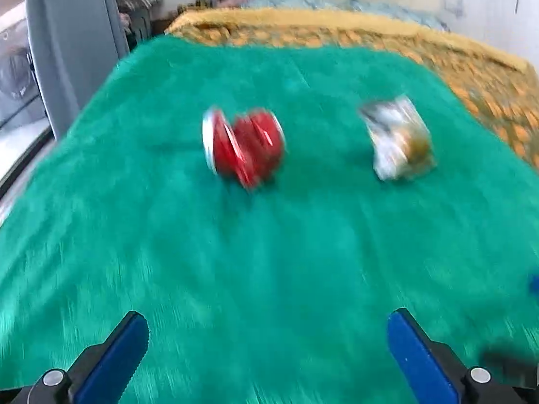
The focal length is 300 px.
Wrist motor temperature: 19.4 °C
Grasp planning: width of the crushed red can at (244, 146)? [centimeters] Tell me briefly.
The estimated width of the crushed red can at (244, 146) is 6.1 cm.

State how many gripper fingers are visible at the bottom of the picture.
Two gripper fingers

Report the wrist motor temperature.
The wrist motor temperature is 19.4 °C.

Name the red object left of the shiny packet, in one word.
Can

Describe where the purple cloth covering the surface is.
The cloth is green, not purple.

